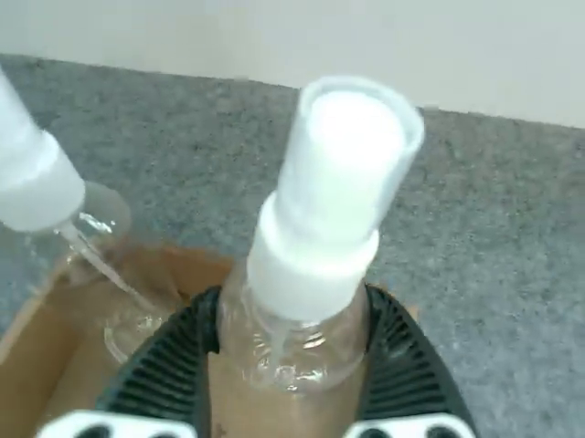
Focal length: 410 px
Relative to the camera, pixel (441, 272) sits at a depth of 224 mm.
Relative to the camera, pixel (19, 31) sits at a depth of 301 mm.
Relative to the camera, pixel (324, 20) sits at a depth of 261 mm.
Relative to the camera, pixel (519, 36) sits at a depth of 250 mm.
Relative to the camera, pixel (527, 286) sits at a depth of 221 mm.
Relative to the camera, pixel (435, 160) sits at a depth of 269 mm.
